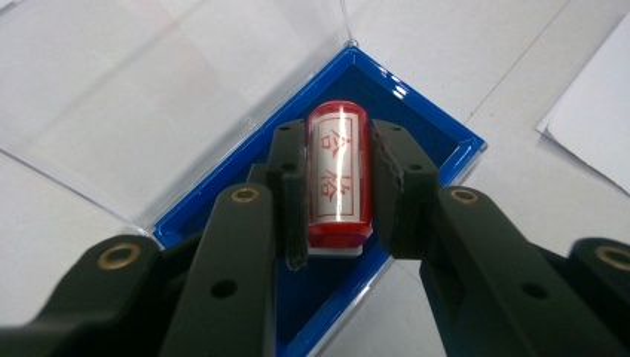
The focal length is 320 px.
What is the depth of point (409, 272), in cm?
14.6
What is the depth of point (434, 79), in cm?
17.7
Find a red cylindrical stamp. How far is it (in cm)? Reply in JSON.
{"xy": [338, 143], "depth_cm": 10.4}
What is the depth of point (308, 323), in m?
0.126
